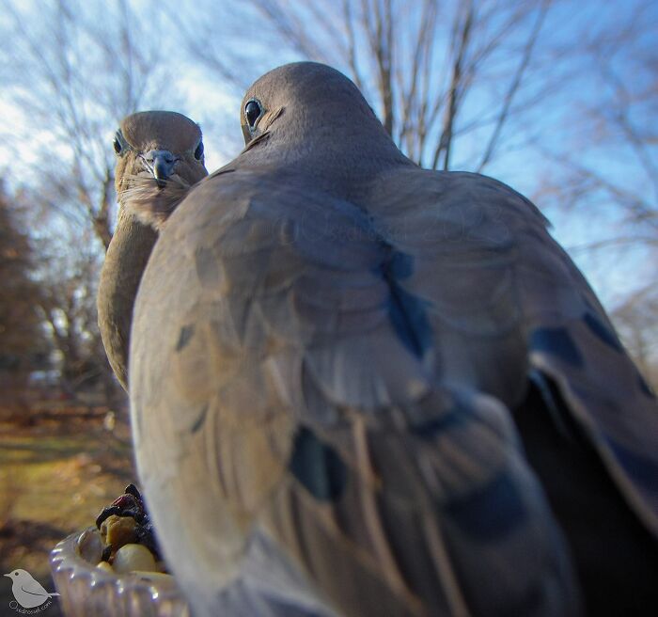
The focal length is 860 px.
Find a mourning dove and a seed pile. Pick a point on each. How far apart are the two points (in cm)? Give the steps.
Mourning dove: pixel (148, 201), depth ≈ 23.9 cm
Seed pile: pixel (123, 538), depth ≈ 20.5 cm
Gap across the image ≈ 8.4 cm
Depth gap = 23.9 − 20.5 = 3.4 cm
Total distance = √(gap across the image² + depth gap²) = √(8.4² + 3.4²) = 9.1 cm
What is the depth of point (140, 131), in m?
0.280
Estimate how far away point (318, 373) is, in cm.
15.4
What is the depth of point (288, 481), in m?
0.148
